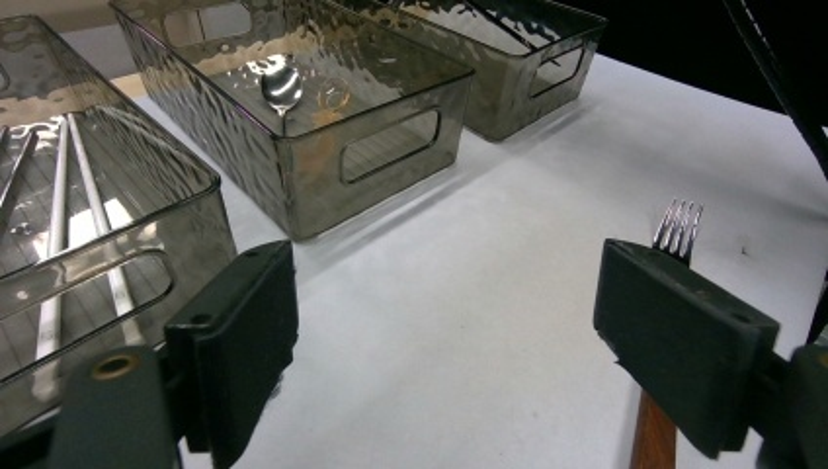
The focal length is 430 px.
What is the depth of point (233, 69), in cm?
42.8
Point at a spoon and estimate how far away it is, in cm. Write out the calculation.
Location: (284, 79)
Edge pixels: (272, 104), (301, 88)
Apparent size = √((301 - 272)² + (104 - 88)²) = 33 px
Actual size ≈ 3.0 cm
Depth = focal length · actual size / apparent size = 430 · 3.0 / 33 = 39.1 cm
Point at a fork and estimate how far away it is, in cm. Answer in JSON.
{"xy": [653, 444], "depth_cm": 18.5}
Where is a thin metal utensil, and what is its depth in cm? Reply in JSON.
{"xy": [120, 288], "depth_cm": 22.1}
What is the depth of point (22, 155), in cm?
30.3
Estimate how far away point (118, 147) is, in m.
0.31
